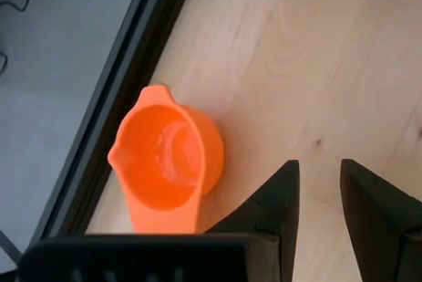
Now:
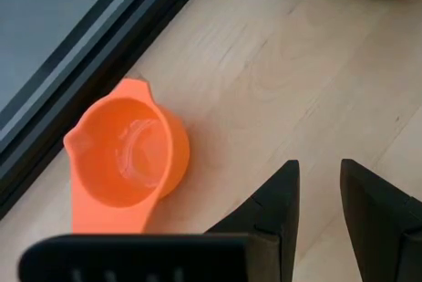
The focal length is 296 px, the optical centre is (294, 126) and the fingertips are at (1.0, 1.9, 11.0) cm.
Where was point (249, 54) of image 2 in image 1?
[257, 32]
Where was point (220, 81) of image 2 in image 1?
[236, 67]
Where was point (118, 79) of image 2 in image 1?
[143, 91]
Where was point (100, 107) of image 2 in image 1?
[130, 120]
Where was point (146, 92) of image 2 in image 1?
[167, 97]
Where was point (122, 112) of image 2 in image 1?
[152, 120]
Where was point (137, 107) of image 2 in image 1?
[164, 112]
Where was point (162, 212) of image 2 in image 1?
[212, 206]
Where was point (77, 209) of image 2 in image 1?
[133, 216]
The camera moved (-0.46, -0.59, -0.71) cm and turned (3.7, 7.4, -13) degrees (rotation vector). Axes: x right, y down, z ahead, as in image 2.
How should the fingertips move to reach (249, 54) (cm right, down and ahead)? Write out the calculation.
Same point in image 1: (257, 32)
Lens distortion: small
With the camera's turn undone = (257, 32) rotated by (-3.7, -7.4, 13) degrees = (239, 41)
Parallax in y = 41 - 54 = -13 px
Pixels from centre = 41 - 126 = -85 px
Depth = (focal length * move down - pixels from centre * move ahead) / parallax = (296 * (-0.59) - (-85) * (-0.71)) / (-13) = (-174.64 - 60.35) / (-13) = -234.99 / (-13) = 18.1 cm
Right of the camera = (x - centre x) * depth / focal length = (249 - 294) * 18.1 / 296 = -2.8 cm
Down from the camera = (y - centre y) * depth / focal length = (54 - 126) * 18.1 / 296 = -4.4 cm
From the fingertips = (right, down, depth) - fingertips = (-2.8, -4.4, 18.1) - (1.0, 1.9, 11.0) = (-3.8, -6.3, 7.1) cm
If I closed now, would that point be between the fingertips? no
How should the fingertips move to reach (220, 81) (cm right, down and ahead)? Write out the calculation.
Same point in image 1: (236, 67)
Lens distortion: small
With the camera's turn undone = (236, 67) rotated by (-3.7, -7.4, 13) degrees = (209, 69)
Parallax in y = 69 - 81 = -12 px
Pixels from centre = 69 - 126 = -57 px
Depth = (focal length * move down - pixels from centre * move ahead) / parallax = (296 * (-0.59) - (-57) * (-0.71)) / (-12) = (-174.64 - 40.47) / (-12) = -215.11 / (-12) = 17.9 cm
Right of the camera = (x - centre x) * depth / focal length = (220 - 294) * 17.9 / 296 = -4.5 cm
Down from the camera = (y - centre y) * depth / focal length = (81 - 126) * 17.9 / 296 = -2.7 cm
From the fingertips = (right, down, depth) - fingertips = (-4.5, -2.7, 17.9) - (1.0, 1.9, 11.0) = (-5.5, -4.6, 6.9) cm
If I closed now, would that point be between the fingertips? no
